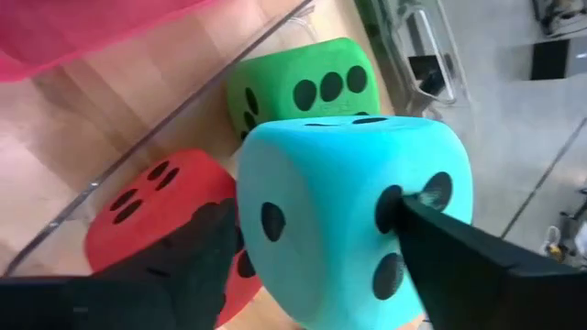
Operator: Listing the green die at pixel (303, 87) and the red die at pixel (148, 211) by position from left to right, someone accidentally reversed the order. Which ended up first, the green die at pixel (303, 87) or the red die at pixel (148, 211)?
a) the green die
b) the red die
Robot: a
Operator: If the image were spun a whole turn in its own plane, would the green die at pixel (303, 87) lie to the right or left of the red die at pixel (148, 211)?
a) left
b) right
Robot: b
